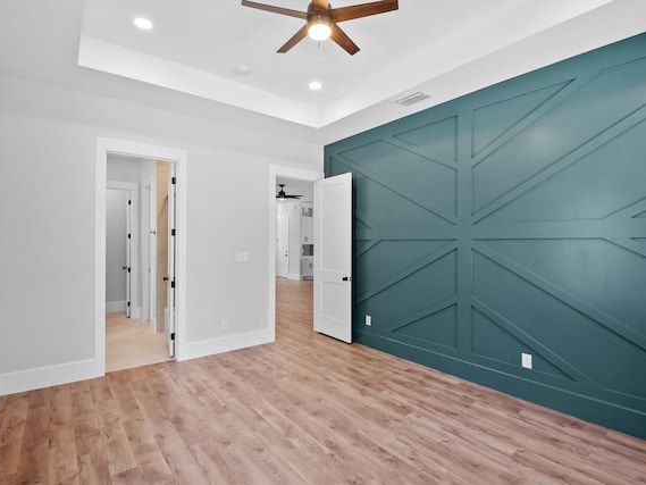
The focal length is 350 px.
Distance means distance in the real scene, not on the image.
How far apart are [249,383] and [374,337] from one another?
1905mm

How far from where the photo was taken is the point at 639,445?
2515 mm

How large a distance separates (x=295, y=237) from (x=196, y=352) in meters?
9.01

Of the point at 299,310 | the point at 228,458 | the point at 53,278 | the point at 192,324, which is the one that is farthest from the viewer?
the point at 299,310

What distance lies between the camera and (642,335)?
264 centimetres

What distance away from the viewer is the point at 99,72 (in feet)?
10.4

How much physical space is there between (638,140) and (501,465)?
257 centimetres

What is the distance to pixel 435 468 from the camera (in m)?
2.22

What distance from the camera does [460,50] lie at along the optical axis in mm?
3165

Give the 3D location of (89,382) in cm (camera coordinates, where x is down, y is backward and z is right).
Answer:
(141, -347, -236)

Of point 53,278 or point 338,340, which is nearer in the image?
point 53,278

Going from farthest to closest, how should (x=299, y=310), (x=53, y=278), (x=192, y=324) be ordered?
(x=299, y=310)
(x=192, y=324)
(x=53, y=278)

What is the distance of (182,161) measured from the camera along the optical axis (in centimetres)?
417

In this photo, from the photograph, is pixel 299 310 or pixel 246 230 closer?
pixel 246 230

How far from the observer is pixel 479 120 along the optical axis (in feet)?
11.9

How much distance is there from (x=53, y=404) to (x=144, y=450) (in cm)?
128

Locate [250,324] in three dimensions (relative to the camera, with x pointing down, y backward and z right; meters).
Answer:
(1.12, -4.76, -1.00)

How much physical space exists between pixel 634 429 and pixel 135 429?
3.75 meters

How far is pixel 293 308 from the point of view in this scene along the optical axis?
294 inches

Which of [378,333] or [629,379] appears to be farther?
[378,333]

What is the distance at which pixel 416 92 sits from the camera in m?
3.69

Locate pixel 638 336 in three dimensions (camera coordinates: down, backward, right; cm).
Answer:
(71, -266, 237)

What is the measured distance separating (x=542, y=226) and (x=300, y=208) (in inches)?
409
